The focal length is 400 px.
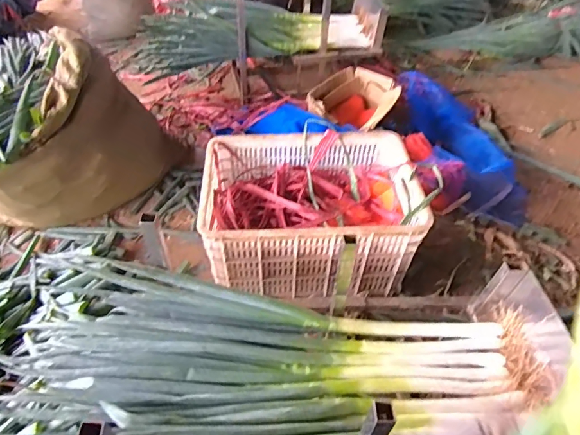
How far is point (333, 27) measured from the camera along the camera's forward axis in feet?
5.716

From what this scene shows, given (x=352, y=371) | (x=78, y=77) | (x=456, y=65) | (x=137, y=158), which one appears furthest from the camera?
(x=456, y=65)

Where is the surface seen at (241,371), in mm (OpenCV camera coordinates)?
(-89, 278, 724)

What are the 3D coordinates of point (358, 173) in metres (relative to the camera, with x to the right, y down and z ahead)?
(0.193, -0.126, 1.150)

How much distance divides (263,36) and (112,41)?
41.94 inches

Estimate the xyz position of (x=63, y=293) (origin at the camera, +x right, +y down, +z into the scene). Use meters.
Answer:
(-0.541, 0.183, 0.934)

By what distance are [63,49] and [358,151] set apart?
887 millimetres

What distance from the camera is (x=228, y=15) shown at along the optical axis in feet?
5.218

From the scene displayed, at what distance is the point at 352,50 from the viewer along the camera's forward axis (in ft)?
5.720

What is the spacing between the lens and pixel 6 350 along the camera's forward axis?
87.0 centimetres

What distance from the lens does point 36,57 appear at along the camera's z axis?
1.108 m

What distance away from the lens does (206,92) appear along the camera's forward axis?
1.754 meters

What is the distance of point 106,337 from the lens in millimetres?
736

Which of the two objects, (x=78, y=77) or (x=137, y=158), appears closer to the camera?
(x=78, y=77)

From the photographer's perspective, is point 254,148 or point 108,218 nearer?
point 254,148

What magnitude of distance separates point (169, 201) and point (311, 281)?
55.6 centimetres

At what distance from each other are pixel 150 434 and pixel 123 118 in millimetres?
897

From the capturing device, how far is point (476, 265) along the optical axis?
1.191m

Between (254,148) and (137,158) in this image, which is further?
(137,158)

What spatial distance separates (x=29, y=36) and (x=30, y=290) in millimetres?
772

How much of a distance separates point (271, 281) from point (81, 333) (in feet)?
1.452

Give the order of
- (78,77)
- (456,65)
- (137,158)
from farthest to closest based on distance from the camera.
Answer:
(456,65), (137,158), (78,77)

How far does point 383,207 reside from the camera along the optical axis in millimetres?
1116
